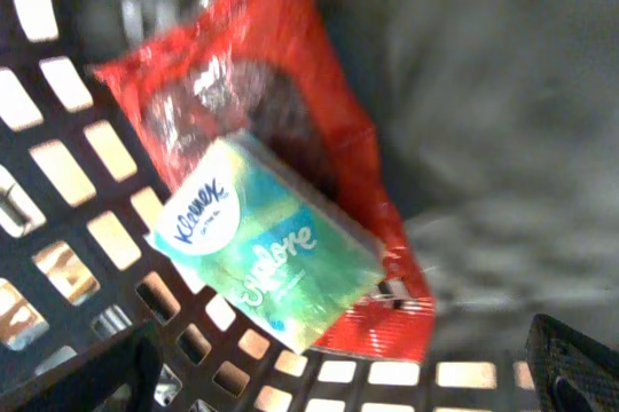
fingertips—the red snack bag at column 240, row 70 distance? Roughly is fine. 11 cm
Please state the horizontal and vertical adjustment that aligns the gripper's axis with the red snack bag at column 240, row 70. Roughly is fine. 4 cm to the left, then 6 cm up
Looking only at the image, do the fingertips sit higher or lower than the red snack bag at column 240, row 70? lower
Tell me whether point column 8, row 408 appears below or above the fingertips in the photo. below
